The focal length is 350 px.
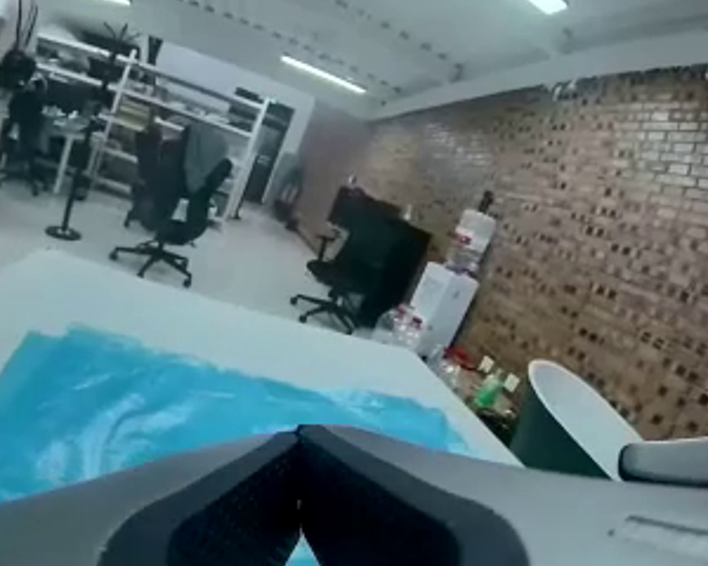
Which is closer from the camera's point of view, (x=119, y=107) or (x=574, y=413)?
(x=574, y=413)

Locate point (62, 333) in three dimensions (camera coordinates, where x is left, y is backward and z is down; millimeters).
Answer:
(346, -342, 72)

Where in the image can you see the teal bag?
(114,413)

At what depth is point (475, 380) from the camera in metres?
1.91

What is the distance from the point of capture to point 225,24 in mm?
3699

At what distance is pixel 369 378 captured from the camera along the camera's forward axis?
632mm

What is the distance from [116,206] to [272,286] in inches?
84.87

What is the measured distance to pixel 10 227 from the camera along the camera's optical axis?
71.44 inches

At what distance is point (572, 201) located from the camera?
6.798ft

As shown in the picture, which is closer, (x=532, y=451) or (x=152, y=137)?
(x=532, y=451)

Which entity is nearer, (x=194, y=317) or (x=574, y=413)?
(x=194, y=317)

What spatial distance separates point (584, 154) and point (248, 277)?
109.94 inches

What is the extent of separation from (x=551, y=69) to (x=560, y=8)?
906mm

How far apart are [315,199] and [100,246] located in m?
3.42

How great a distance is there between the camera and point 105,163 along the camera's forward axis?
3845 millimetres

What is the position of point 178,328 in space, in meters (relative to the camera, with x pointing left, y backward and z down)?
(0.262, -0.495, 0.075)

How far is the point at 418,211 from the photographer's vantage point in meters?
3.57

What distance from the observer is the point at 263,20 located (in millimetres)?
3527
